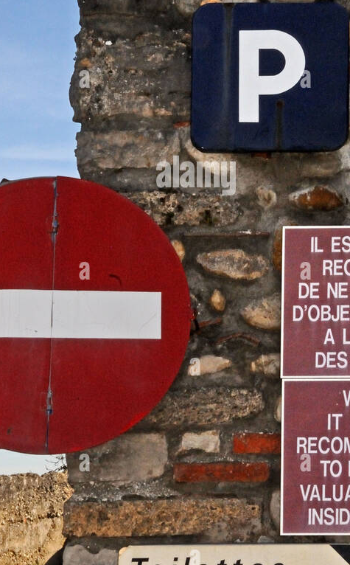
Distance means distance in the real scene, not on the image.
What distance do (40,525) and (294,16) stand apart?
23.3 feet

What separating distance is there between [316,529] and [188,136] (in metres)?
1.37

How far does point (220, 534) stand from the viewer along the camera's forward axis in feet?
11.5

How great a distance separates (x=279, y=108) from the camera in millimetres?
3532

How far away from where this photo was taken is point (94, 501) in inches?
139

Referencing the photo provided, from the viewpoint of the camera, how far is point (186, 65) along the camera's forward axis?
3.60m

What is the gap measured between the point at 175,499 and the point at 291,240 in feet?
3.07

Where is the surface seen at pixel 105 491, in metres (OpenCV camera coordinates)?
(-0.23, 0.69, 3.53)

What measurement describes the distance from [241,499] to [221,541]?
15 centimetres

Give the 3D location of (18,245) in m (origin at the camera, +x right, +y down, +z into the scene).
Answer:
(-0.51, -0.12, 3.45)

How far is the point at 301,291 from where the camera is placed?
11.5 feet

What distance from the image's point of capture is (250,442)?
3511mm

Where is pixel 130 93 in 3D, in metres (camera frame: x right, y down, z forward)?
(-0.15, -0.65, 3.61)

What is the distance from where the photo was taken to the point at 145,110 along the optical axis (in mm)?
3609

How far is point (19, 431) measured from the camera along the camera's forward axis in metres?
3.41

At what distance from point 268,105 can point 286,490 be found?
1.28 metres

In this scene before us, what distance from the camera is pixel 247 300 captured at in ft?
11.6

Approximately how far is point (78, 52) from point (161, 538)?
5.48 ft
